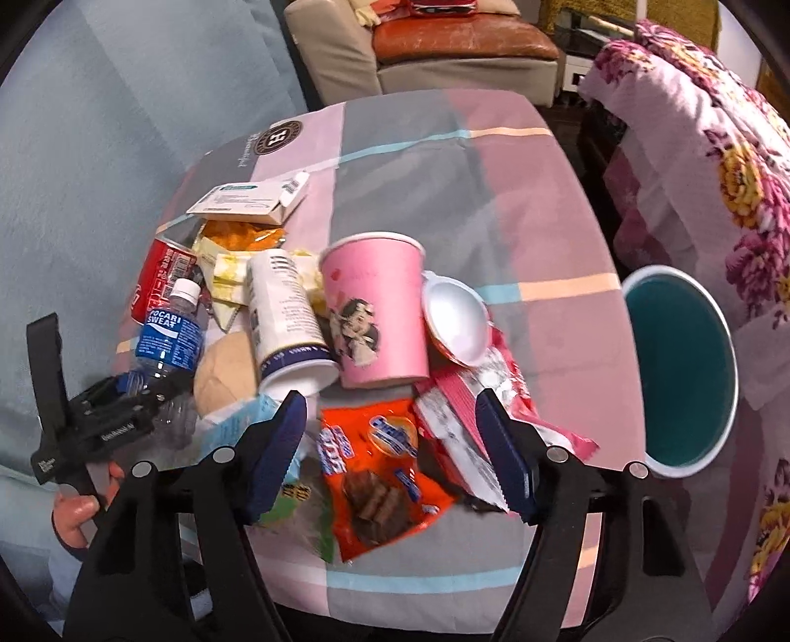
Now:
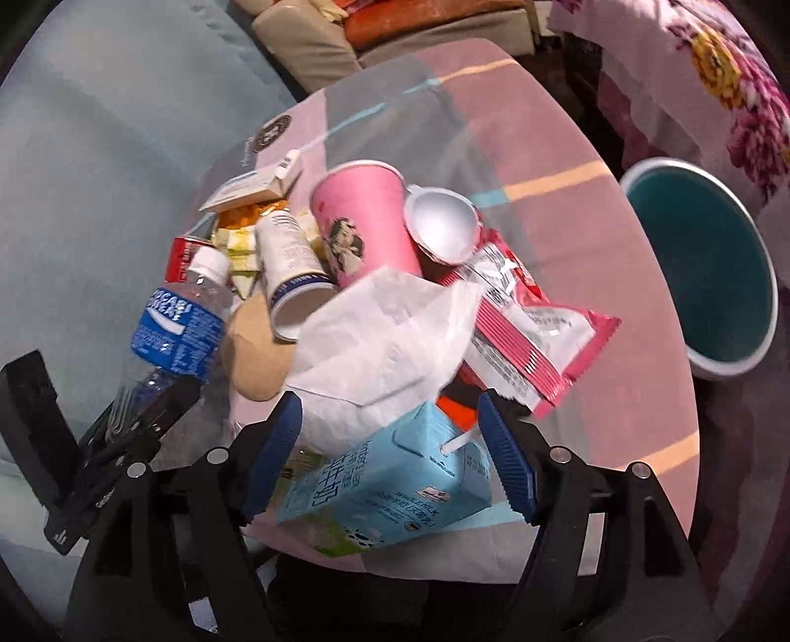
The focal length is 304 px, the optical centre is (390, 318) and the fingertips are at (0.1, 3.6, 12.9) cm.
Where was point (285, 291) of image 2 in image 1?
[282, 361]
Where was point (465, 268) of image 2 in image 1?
[471, 376]
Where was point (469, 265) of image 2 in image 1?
[475, 374]
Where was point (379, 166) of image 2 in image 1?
[404, 241]
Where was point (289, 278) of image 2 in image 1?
[287, 346]
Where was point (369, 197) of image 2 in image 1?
[389, 279]
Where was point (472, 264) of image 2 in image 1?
[478, 374]
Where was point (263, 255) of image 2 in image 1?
[257, 302]
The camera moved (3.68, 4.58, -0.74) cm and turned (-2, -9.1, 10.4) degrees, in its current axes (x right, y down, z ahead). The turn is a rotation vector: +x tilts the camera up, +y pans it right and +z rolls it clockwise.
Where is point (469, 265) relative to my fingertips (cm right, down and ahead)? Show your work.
In image 1: (475, 374)
Lens distortion: small
With the camera's turn undone = (475, 374) rotated by (2, 9.1, -10.4) degrees = (538, 345)
Parallax in y = 345 − 265 = 80 px
Pixels from centre = 345 − 318 = 27 px
Depth = (focal length × move down − pixels from centre × move ahead) / parallax = (304 × 4.58 − 27 × (-0.74)) / 80 = (1392.32 − (-19.98)) / 80 = 1412.3 / 80 = 17.7 cm
Right of the camera ≈ 4.7 cm
Down from the camera ≈ -3.2 cm
Offset = (right, down, depth) − fingertips = (4.7, -3.2, 17.7) − (0.1, 3.6, 12.9) = (4.6, -6.8, 4.8) cm
Between the fingers? no
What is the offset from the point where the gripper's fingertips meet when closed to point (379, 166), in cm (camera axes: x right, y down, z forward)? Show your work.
In image 1: (404, 241)
Lens distortion: small
With the camera's turn undone = (404, 241) rotated by (2, 9.1, -10.4) degrees = (438, 223)
Parallax in x = 438 − 379 = 59 px
Pixels from centre = 438 − 390 = 48 px
Depth = (focal length × move right − pixels from centre × move ahead) / parallax = (304 × 3.68 − 48 × (-0.74)) / 59 = (1118.72 − (-35.52)) / 59 = 1154.24 / 59 = 19.6 cm
Right of the camera ≈ -0.8 cm
Down from the camera ≈ -10.7 cm
Offset = (right, down, depth) − fingertips = (-0.8, -10.7, 19.6) − (0.1, 3.6, 12.9) = (-0.9, -14.3, 6.7) cm
Between the fingers? no
